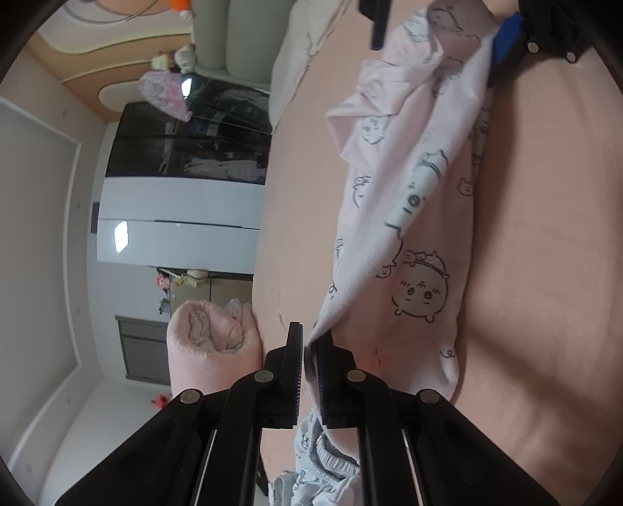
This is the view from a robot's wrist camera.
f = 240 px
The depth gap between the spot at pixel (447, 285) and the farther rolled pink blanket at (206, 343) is 0.72 m.
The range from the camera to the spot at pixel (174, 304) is 1.74 m.
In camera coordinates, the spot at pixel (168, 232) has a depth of 1.63 m.
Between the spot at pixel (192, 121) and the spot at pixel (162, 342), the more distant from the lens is the spot at pixel (162, 342).
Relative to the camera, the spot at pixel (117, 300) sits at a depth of 1.74 m.
